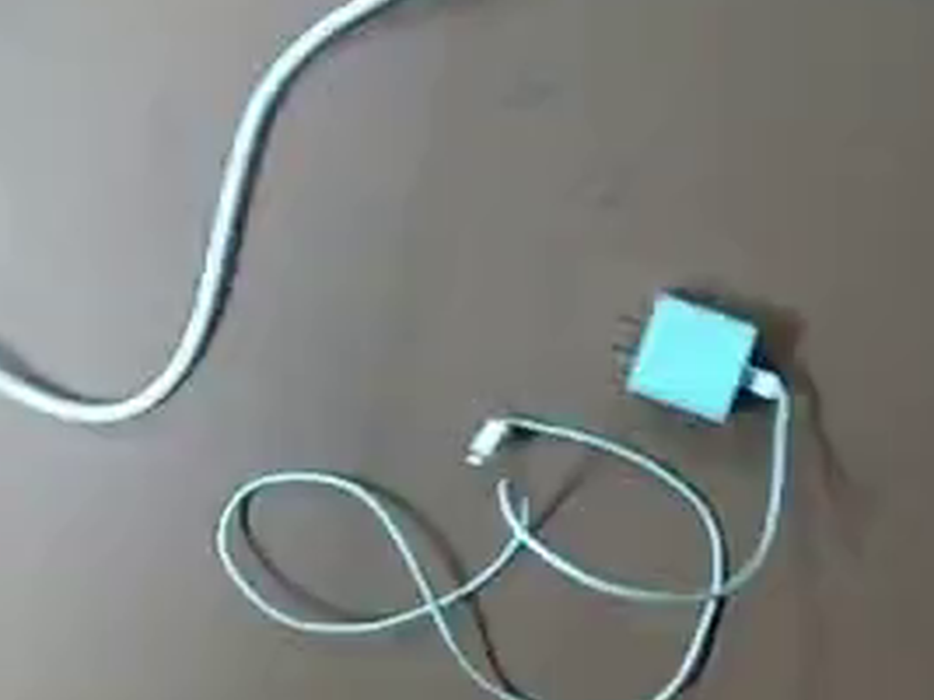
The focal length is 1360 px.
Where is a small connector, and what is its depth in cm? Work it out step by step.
Position in the image: (697, 369)
Opposite edges: (642, 339), (753, 382)
Size in pixels = √((753 − 642)² + (382 − 339)²) = 119 px
Physical size ≈ 4.9 cm
Depth = focal length × physical size / size in pixels = 1360 × 4.9 / 119 = 56.0 cm
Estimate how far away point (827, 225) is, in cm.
56.8
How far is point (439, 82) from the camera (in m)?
0.56
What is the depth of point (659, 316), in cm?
55.5
